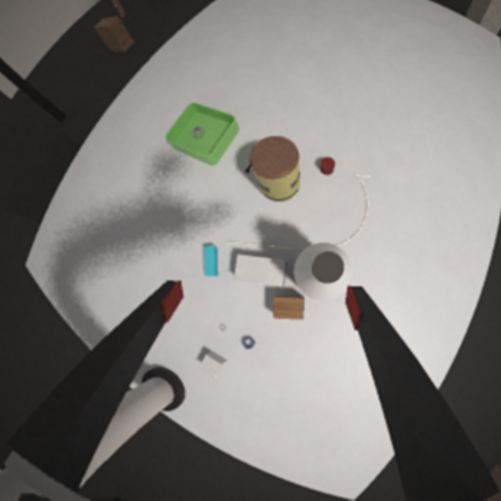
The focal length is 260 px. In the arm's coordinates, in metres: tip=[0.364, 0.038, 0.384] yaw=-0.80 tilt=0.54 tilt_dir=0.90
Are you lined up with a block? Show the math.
Block: pixel (288, 308)
Where the gripper would land: (291, 289)
Error right in the image: about -0.002 m
Error up in the image: about -0.029 m
Image right, in the arm's axes = (cos(yaw), sin(yaw)) = (cos(-0.80), sin(-0.80)) = (0.697, -0.717)
Image up, in the arm's axes = (-sin(yaw), cos(yaw)) = (0.717, 0.697)
Move = error right * image right + error up * image up = -0.002 * (0.697, -0.717) + (-0.029) * (0.717, 0.697) = (-0.022, -0.019) m
Goal = tip + move = (0.364, 0.038) + (-0.022, -0.019) = (0.342, 0.019) m
Length of the move = sqrt((-0.022)^2 + (-0.019)^2) = 0.029 m
Lined up (within 0.02 m)? 0.029 >= 0.02, so no
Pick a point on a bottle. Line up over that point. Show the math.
Bottle: pixel (322, 270)
Where the gripper would land: (291, 289)
Error right in the image: about 0.037 m
Error up in the image: about 0.018 m
Image right, in the arm's axes = (cos(yaw), sin(yaw)) = (cos(-0.80), sin(-0.80)) = (0.697, -0.717)
Image up, in the arm's axes = (-sin(yaw), cos(yaw)) = (0.717, 0.697)
Move = error right * image right + error up * image up = 0.037 * (0.697, -0.717) + 0.018 * (0.717, 0.697) = (0.039, -0.014) m
Goal = tip + move = (0.364, 0.038) + (0.039, -0.014) = (0.403, 0.024) m
Length of the move = sqrt(0.039^2 + (-0.014)^2) = 0.041 m
Lined up already (within 0.02 m)? 0.041 >= 0.02, so no
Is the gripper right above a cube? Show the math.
Cube: pixel (212, 364)
Where the gripper would land: (291, 289)
Error right in the image: about -0.123 m
Error up in the image: about -0.134 m
Image right, in the arm's axes = (cos(yaw), sin(yaw)) = (cos(-0.80), sin(-0.80)) = (0.697, -0.717)
Image up, in the arm's axes = (-sin(yaw), cos(yaw)) = (0.717, 0.697)
Move = error right * image right + error up * image up = -0.123 * (0.697, -0.717) + (-0.134) * (0.717, 0.697) = (-0.182, -0.005) m
Goal = tip + move = (0.364, 0.038) + (-0.182, -0.005) = (0.182, 0.033) m
Length of the move = sqrt((-0.182)^2 + (-0.005)^2) = 0.182 m
Lined up (within 0.02 m)? 0.182 >= 0.02, so no
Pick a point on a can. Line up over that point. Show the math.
Can: pixel (276, 168)
Where the gripper would land: (291, 289)
Error right in the image: about -0.019 m
Error up in the image: about 0.166 m
Image right, in the arm's axes = (cos(yaw), sin(yaw)) = (cos(-0.80), sin(-0.80)) = (0.697, -0.717)
Image up, in the arm's axes = (-sin(yaw), cos(yaw)) = (0.717, 0.697)
Move = error right * image right + error up * image up = -0.019 * (0.697, -0.717) + 0.166 * (0.717, 0.697) = (0.106, 0.129) m
Goal = tip + move = (0.364, 0.038) + (0.106, 0.129) = (0.470, 0.167) m
Length of the move = sqrt(0.106^2 + 0.129^2) = 0.167 m
Lined up already (within 0.02 m)? 0.167 >= 0.02, so no
